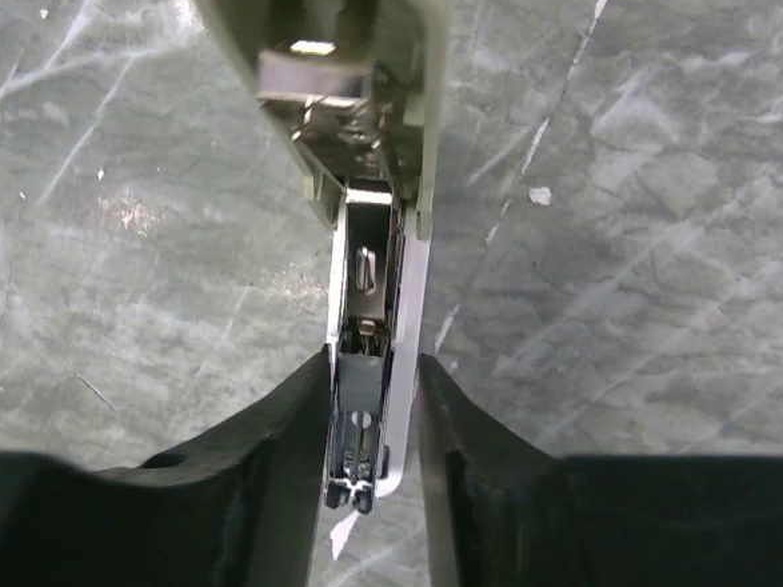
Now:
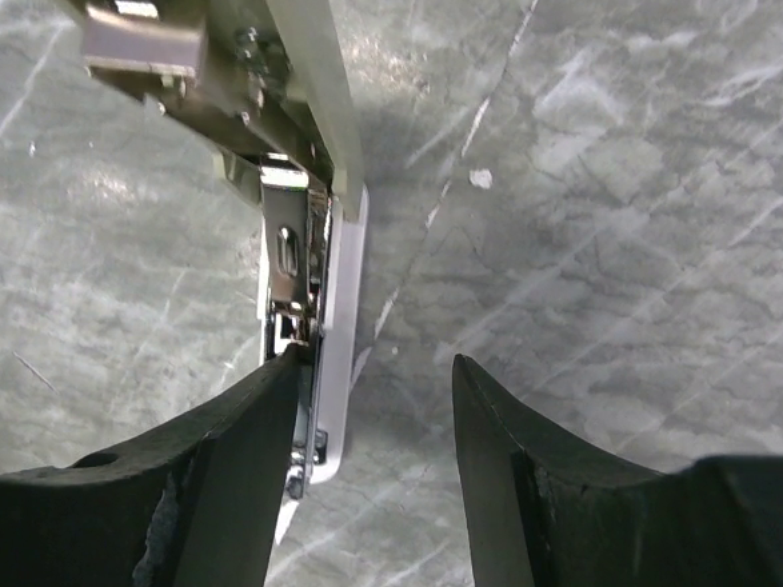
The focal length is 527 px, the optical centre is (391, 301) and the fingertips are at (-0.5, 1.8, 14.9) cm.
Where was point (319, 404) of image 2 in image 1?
[388, 419]
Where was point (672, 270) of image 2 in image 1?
[727, 281]
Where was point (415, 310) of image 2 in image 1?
[475, 324]
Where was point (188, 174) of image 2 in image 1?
[253, 195]
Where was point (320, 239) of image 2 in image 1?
[395, 256]
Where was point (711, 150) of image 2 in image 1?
[764, 164]
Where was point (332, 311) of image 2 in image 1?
[403, 326]
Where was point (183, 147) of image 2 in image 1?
[248, 169]
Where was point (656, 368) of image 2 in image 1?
[713, 378]
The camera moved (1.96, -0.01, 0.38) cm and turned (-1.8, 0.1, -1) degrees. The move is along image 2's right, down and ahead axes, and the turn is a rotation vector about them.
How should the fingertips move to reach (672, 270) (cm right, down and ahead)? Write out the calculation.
Same point in image 1: (727, 281)
Lens distortion: small
With the camera's turn undone = (727, 281) rotated by (1.8, -0.1, 1) degrees = (727, 270)
Parallax in x = 727 − 672 = 55 px
Pixels from centre = 727 − 391 = 336 px
Depth = (focal length × move right − pixels from centre × move ahead) / parallax = (527 × 1.96 − 336 × 0.38) / 55 = (1032.92 − 127.68) / 55 = 905.24 / 55 = 16.5 cm
Right of the camera = (x − centre x) × depth / focal length = (672 − 391) × 16.5 / 527 = 8.8 cm
Down from the camera = (y − centre y) × depth / focal length = (270 − 301) × 16.5 / 527 = -1.0 cm
Offset = (right, down, depth) − fingertips = (8.8, -1.0, 16.5) − (-0.5, 1.8, 14.9) = (9.3, -2.8, 1.6) cm
Between the fingers? no
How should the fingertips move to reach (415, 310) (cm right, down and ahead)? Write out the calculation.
Same point in image 1: (475, 324)
Lens distortion: small
With the camera's turn undone = (475, 324) rotated by (1.8, -0.1, 1) degrees = (474, 309)
Parallax in x = 474 − 415 = 59 px
Pixels from centre = 474 − 391 = 83 px
Depth = (focal length × move right − pixels from centre × move ahead) / parallax = (527 × 1.96 − 83 × 0.38) / 59 = (1032.92 − 31.54) / 59 = 1001.38 / 59 = 17.0 cm
Right of the camera = (x − centre x) × depth / focal length = (415 − 391) × 17.0 / 527 = 0.8 cm
Down from the camera = (y − centre y) × depth / focal length = (310 − 301) × 17.0 / 527 = 0.3 cm
Offset = (right, down, depth) − fingertips = (0.8, 0.3, 17.0) − (-0.5, 1.8, 14.9) = (1.3, -1.5, 2.1) cm
Between the fingers? no
